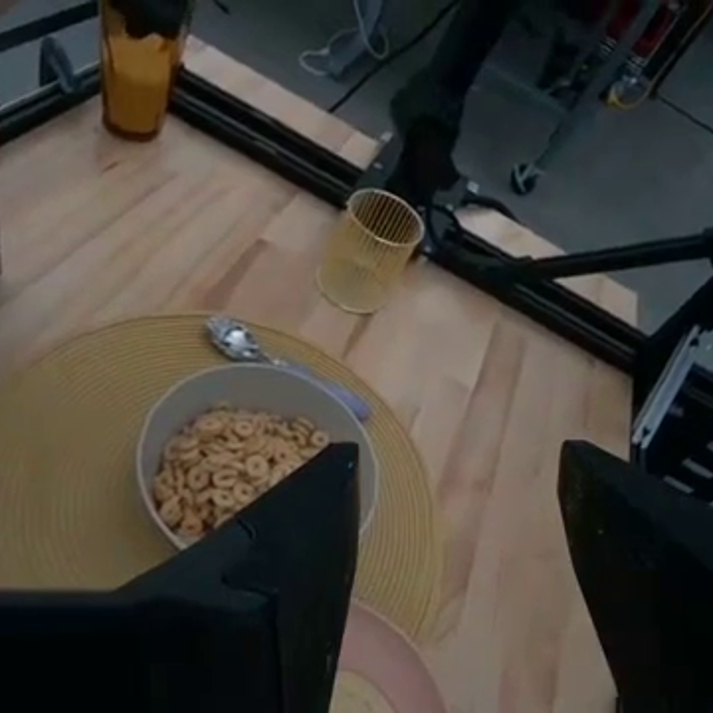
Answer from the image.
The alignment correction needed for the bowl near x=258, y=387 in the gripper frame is 13.2 cm left and 13.7 cm down.
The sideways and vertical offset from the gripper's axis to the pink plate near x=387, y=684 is 2.8 cm left and 31.6 cm down.
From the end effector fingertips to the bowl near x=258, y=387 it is 42.2 cm.
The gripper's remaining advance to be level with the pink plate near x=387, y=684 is 25.3 cm.
